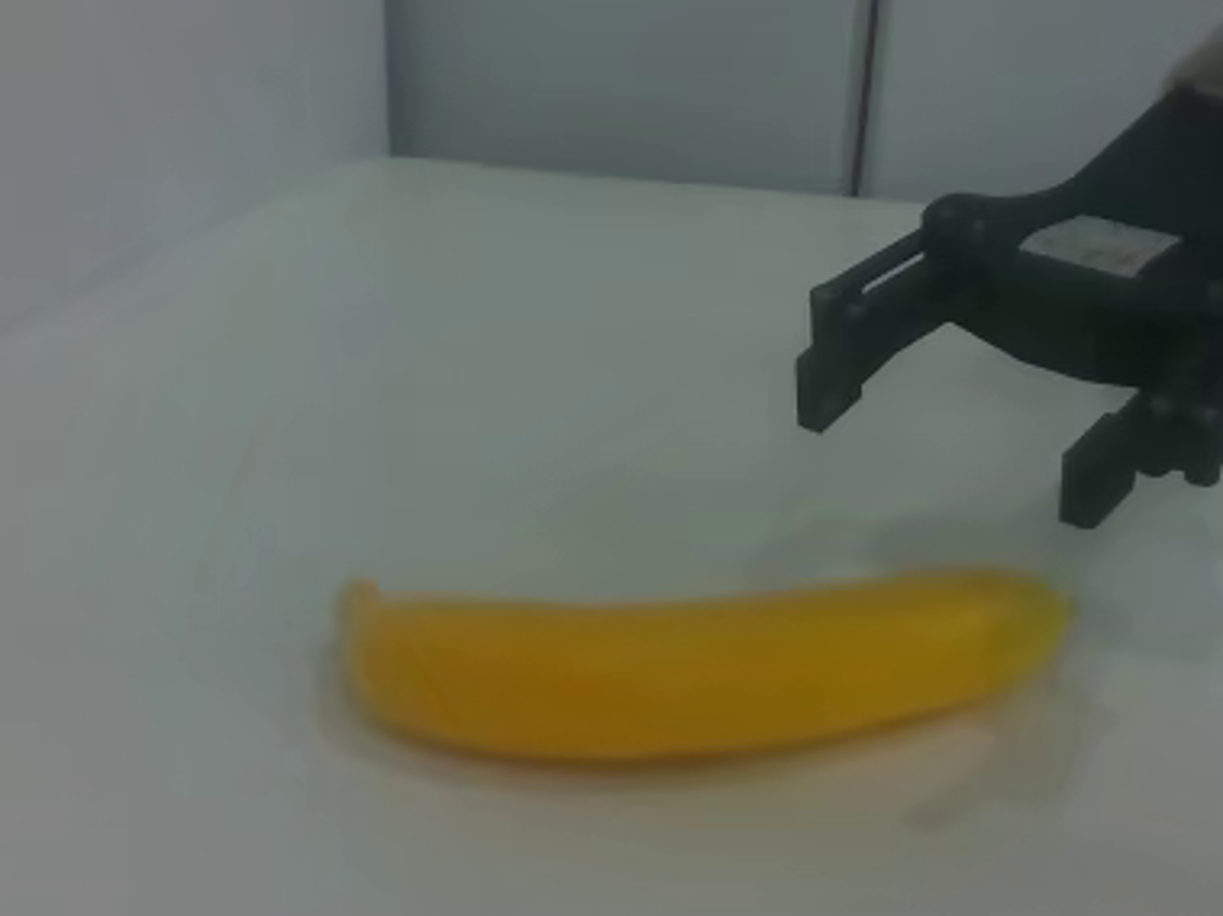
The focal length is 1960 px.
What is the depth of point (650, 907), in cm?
41.7
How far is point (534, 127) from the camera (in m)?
1.03
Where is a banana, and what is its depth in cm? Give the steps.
Position in the image: (698, 662)
Edge pixels: (347, 677), (1047, 662)
Size in pixels = sqrt((1047 - 347)**2 + (677 - 662)**2) = 700 px
True size ~ 17.6 cm
Depth = focal length * true size / size in pixels = 1960 * 17.6 / 700 = 49.3 cm
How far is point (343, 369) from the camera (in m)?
0.73
